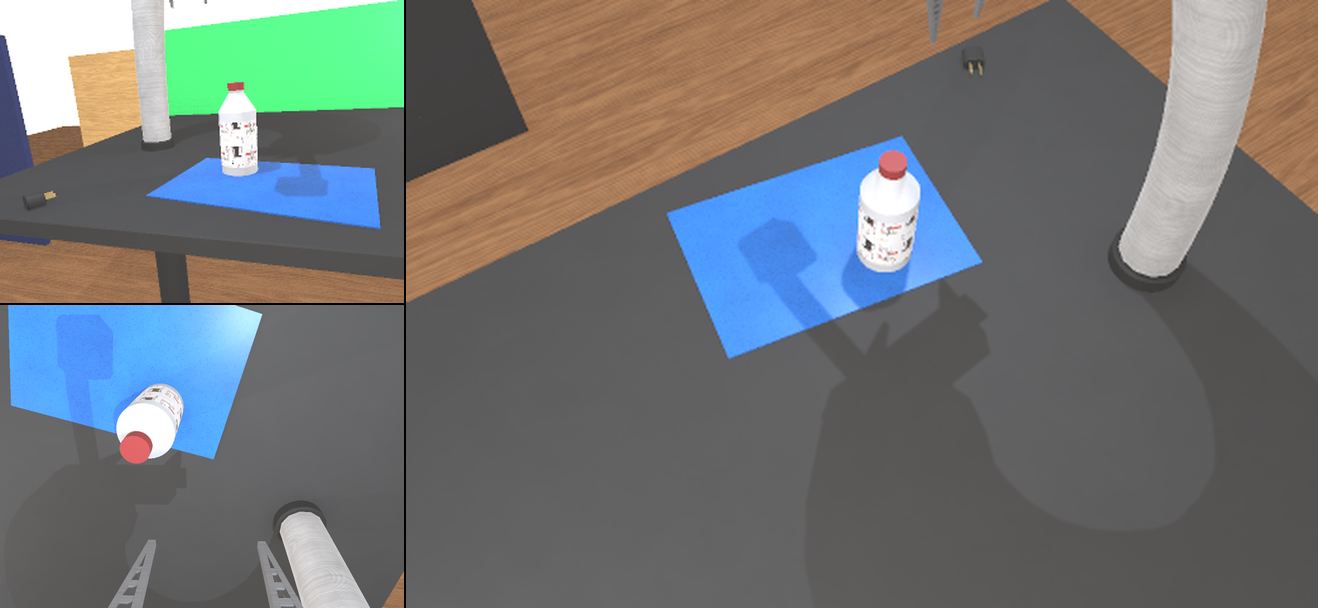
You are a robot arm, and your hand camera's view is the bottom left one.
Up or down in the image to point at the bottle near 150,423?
up
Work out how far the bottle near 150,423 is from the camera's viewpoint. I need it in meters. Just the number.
0.286
